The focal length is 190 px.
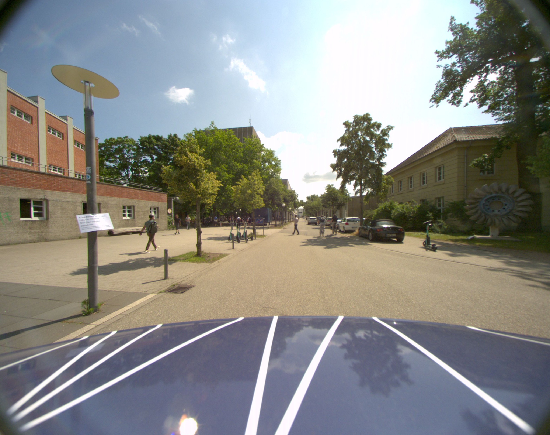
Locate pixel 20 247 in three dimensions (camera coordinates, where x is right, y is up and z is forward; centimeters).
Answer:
(-1330, -146, 1003)

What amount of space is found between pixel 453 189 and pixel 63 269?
2590cm

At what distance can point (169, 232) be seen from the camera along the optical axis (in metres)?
20.6

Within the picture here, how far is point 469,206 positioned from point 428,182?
8.20 meters

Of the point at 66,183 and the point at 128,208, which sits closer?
the point at 66,183

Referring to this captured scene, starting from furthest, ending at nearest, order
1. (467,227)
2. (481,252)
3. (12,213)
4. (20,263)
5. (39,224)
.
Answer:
(467,227)
(39,224)
(12,213)
(481,252)
(20,263)

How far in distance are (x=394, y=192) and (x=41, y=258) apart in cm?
3462

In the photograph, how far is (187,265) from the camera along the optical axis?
6949mm

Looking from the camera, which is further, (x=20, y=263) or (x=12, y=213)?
(x=12, y=213)

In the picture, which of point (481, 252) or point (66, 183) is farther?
point (66, 183)

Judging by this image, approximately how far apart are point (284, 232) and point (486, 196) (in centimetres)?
1521

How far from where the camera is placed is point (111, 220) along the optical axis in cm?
1528

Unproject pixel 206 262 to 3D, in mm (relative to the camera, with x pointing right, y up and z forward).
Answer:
(-2727, -1680, 7532)

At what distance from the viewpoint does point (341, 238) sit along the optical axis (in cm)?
1418

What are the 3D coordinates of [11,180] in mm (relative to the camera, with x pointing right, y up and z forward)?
(-13796, 2015, 10071)

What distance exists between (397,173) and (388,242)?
19.9m

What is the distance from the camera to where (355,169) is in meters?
13.4

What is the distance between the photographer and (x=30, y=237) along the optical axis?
423 inches

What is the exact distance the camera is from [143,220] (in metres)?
18.3

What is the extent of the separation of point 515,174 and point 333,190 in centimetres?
1631

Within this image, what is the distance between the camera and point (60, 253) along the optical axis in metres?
8.72

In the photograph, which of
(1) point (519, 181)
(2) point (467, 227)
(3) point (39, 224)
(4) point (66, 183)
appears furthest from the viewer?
(1) point (519, 181)

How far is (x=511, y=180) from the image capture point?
16427 millimetres
